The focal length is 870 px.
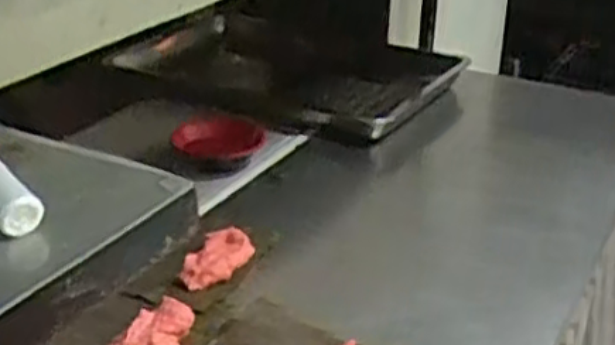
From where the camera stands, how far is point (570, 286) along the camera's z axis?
1324mm

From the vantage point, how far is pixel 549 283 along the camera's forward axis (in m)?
1.30

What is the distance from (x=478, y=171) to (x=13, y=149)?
2.366ft

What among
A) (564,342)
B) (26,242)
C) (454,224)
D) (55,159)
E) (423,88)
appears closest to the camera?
(26,242)

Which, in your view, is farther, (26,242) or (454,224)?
(454,224)

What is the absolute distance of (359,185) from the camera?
1.43 meters

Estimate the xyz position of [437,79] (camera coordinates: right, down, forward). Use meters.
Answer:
(0.244, -0.174, 1.643)

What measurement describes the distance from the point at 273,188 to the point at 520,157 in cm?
37.5

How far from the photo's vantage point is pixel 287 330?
2.943 ft

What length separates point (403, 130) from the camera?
1396mm

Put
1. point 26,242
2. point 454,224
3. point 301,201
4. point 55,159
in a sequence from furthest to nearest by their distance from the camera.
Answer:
point 301,201 → point 454,224 → point 55,159 → point 26,242

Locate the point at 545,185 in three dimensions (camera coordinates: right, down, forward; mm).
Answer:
(349, 20, 1286)

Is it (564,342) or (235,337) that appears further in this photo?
(564,342)

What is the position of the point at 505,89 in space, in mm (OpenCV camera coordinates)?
(367, -153, 1626)

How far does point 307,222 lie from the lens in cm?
125.8

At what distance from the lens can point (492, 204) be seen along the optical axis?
115.5cm

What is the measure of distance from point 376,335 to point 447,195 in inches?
11.34

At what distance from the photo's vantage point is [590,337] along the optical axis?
1.41 metres

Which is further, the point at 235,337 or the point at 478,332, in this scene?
the point at 478,332

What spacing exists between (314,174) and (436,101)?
408 millimetres

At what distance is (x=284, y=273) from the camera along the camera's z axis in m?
1.31

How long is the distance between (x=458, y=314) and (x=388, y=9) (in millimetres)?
630

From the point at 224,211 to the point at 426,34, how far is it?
26.13 inches
